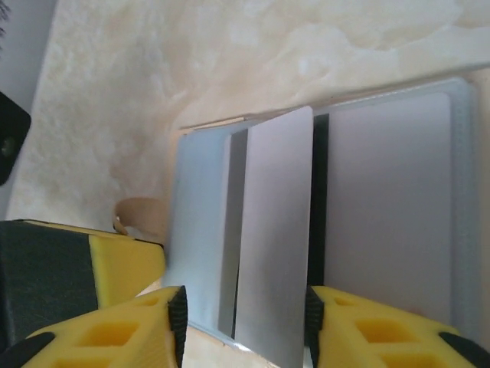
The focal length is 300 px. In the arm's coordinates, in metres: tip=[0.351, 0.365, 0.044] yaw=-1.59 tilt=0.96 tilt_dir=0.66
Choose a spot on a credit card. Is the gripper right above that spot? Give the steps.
Credit card: at (272, 230)
Where the gripper would land: (272, 297)
Error right in the image: about 0.000 m
Error up in the image: about 0.022 m
Image right, in the arm's axes = (cos(yaw), sin(yaw)) = (cos(-1.59), sin(-1.59)) = (-0.019, -1.000)
Image up, in the arm's axes = (-sin(yaw), cos(yaw)) = (1.000, -0.019)
Move = error right * image right + error up * image up = 0.000 * (-0.019, -1.000) + 0.022 * (1.000, -0.019) = (0.022, 0.000) m
Goal = tip + move = (0.351, 0.365) + (0.022, 0.000) = (0.373, 0.365) m
Distance to move = sqrt(0.022^2 + 0.000^2) = 0.022 m
Lined up (within 0.02 m)? 0.022 >= 0.02, so no
